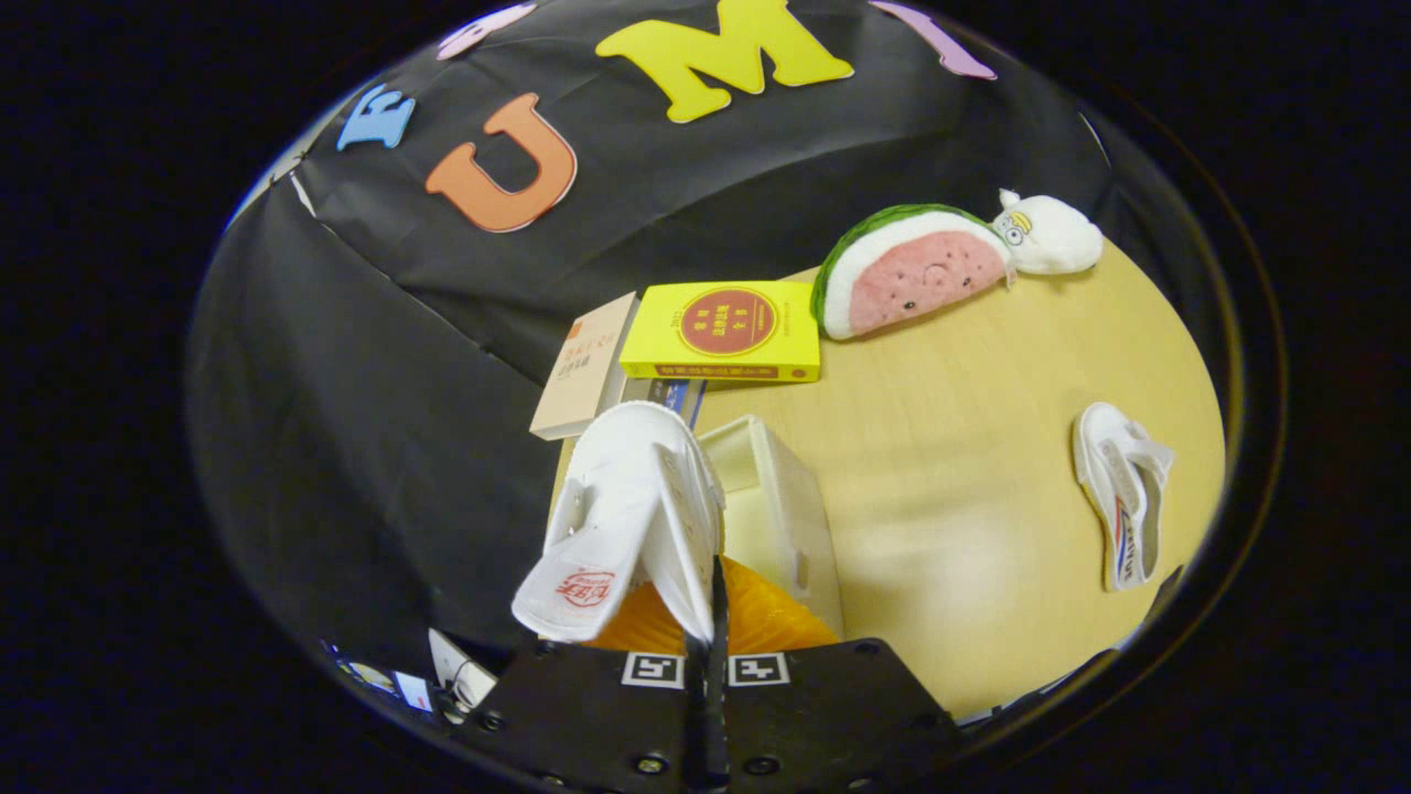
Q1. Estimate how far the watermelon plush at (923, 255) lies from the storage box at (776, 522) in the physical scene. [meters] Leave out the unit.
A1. 0.384

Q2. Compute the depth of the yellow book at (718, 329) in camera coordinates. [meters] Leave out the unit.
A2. 0.477

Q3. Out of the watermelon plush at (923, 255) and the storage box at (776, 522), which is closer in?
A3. storage box

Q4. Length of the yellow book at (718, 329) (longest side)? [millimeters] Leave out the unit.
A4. 266

